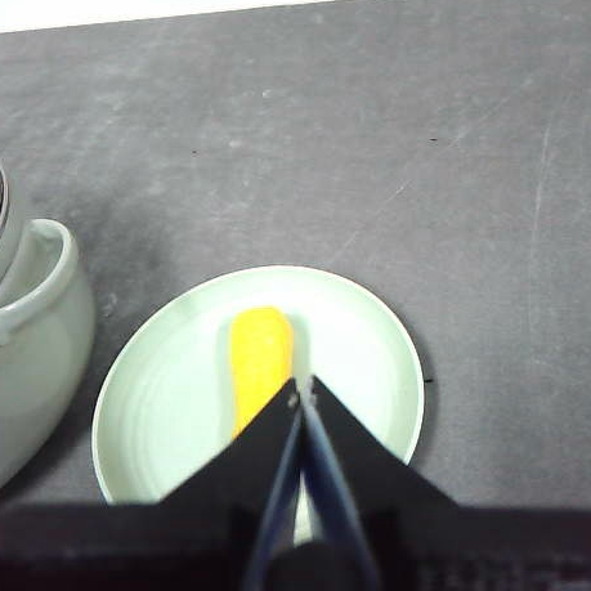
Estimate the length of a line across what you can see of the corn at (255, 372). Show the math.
Actual size ≈ 3.7 cm
Opposite edges: (231, 372), (292, 372)
Size in the image = 292 - 231 = 61 px
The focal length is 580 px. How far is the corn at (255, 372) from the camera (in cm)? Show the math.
Distance = focal length × actual size / size in the image = 580 × 3.7 / 61 = 35.2 cm
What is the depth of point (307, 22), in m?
0.692
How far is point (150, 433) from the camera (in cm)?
36.3
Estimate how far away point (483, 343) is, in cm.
37.3
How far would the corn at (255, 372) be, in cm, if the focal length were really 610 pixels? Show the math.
Distance = focal length × actual size / size in the image = 610 × 3.7 / 61 = 37.0 cm
